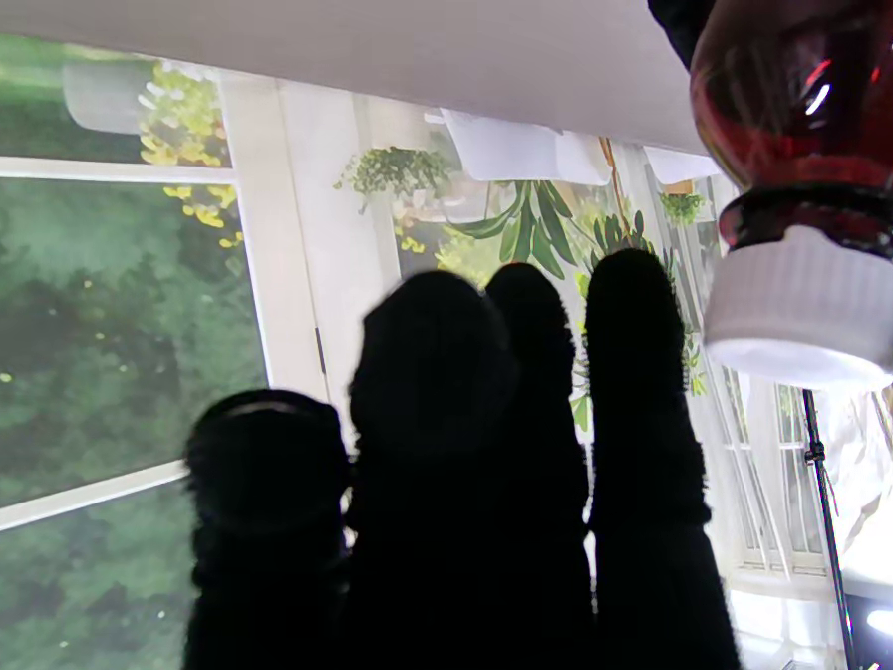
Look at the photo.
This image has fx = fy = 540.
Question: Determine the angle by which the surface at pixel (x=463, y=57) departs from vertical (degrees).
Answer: 90

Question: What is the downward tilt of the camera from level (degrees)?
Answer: 2

